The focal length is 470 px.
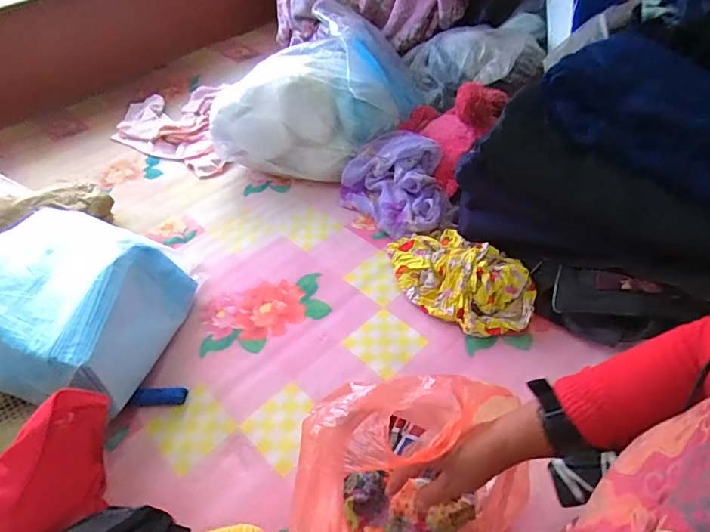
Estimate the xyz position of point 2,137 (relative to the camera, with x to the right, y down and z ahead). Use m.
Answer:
(-1.056, -0.386, 1.407)

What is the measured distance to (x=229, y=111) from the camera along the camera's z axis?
43.67 inches

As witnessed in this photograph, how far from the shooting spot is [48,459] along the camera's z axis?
561 mm

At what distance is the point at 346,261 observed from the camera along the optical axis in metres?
0.983

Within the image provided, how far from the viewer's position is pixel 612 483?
307mm

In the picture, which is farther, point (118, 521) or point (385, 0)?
point (385, 0)

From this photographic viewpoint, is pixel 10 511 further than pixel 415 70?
No

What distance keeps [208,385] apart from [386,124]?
0.697 m

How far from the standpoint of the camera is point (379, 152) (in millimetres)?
1080

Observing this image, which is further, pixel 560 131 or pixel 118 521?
pixel 560 131

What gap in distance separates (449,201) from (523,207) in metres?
0.221

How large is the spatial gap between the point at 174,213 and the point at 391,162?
0.526 metres

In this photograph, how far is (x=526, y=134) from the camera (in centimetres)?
79.6

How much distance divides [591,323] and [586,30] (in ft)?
2.320

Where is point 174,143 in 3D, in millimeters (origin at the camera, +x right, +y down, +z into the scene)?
(-529, -358, 1378)

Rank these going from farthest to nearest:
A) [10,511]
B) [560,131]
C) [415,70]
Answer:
[415,70] → [560,131] → [10,511]

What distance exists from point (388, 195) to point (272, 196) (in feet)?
0.999

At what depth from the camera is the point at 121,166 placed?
1320 mm

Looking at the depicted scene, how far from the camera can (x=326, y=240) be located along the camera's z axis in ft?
3.379

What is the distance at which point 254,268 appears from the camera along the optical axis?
3.300 feet

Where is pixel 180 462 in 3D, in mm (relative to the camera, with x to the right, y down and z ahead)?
(-262, 293, 703)

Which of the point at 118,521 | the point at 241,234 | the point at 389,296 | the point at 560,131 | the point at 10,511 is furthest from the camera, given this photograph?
the point at 241,234

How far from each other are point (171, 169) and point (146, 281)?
566 mm
